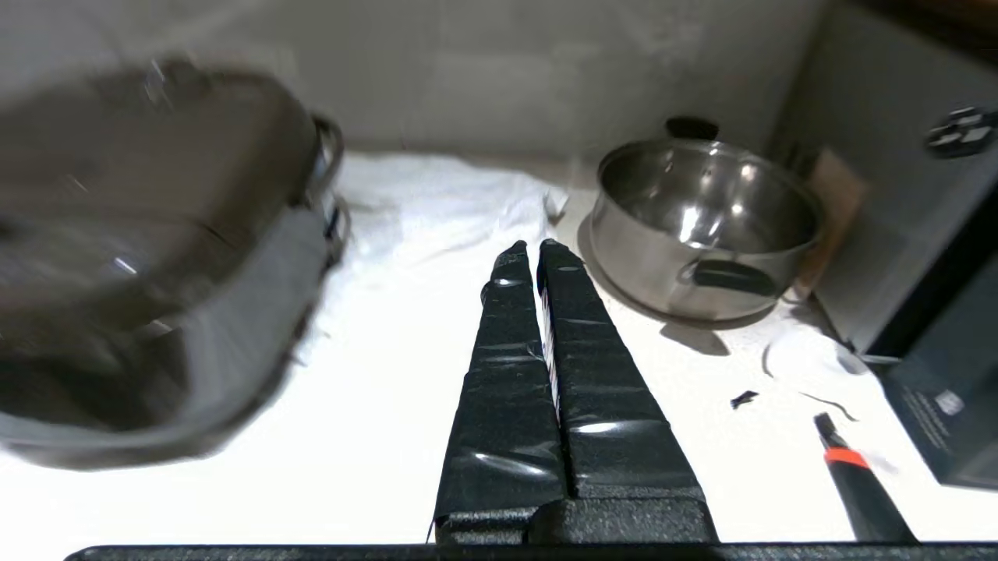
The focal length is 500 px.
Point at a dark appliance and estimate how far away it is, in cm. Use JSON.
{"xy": [936, 390], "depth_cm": 40.9}
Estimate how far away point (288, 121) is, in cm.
41.6
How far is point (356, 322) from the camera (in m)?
0.502
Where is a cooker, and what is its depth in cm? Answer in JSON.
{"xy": [156, 258], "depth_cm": 30.7}
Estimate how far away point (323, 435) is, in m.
0.412
